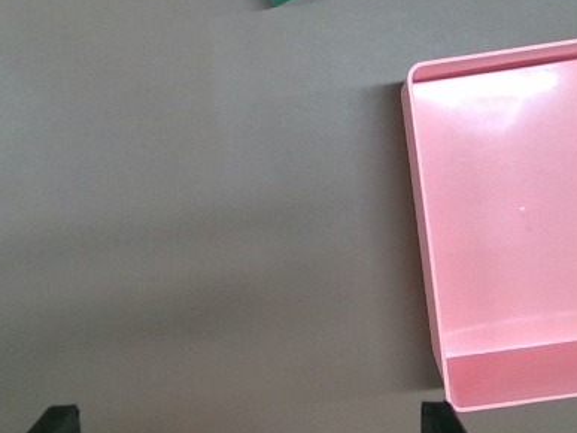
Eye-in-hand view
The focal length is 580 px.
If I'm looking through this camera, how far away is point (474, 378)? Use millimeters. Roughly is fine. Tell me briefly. About 587 millimeters.
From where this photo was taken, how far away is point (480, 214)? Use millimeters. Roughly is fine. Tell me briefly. 608 millimeters, roughly.
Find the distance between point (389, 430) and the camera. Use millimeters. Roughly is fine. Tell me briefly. Depth: 650 millimeters.
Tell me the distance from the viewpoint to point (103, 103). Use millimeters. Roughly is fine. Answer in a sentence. The depth is 604 millimeters.
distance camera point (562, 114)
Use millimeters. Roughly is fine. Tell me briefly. 589 millimeters from the camera.
